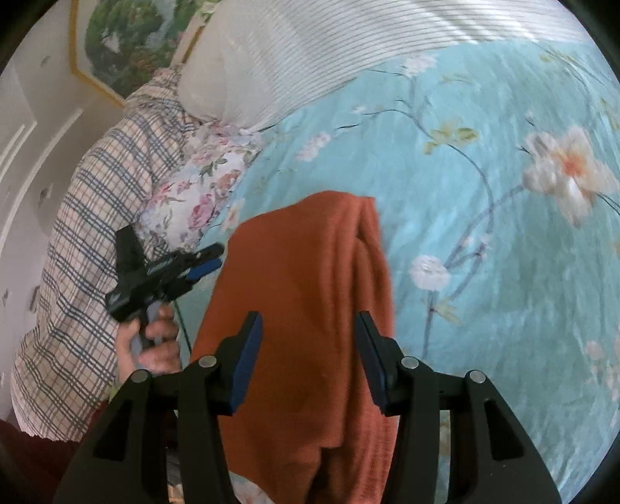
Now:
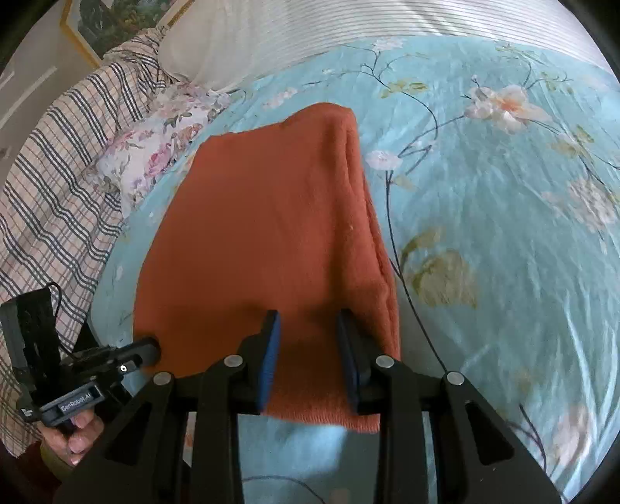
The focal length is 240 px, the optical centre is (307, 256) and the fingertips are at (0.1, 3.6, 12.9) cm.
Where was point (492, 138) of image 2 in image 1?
[553, 235]
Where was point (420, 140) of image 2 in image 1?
[472, 235]
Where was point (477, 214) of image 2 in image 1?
[512, 374]
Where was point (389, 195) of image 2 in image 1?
[430, 329]
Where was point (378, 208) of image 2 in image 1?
[413, 345]
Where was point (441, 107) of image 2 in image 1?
[495, 169]
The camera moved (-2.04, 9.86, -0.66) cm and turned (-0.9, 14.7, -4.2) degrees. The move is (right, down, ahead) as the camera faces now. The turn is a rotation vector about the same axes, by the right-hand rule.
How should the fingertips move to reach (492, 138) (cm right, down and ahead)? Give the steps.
Match in image 1: (553, 235)
Lens distortion: too large to triangulate
Depth by eye: about 14.3 cm
Right of the camera: about 16.2 cm
Down from the camera: about -10.3 cm
From the fingertips = (right, down, depth) - fingertips = (16.2, -10.3, 14.3) - (0.1, 3.6, 12.9) = (16.1, -13.9, 1.4) cm
If I closed now, would that point be between the fingertips? no
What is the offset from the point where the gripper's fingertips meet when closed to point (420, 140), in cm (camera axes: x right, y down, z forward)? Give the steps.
Match in image 1: (472, 235)
Lens distortion: too large to triangulate
Depth by eye: about 18.7 cm
Right of the camera: about 10.6 cm
Down from the camera: about -10.8 cm
From the fingertips = (right, down, depth) - fingertips = (10.6, -10.8, 18.7) - (0.1, 3.6, 12.9) = (10.5, -14.4, 5.8) cm
If I closed now, would that point be between the fingertips? no
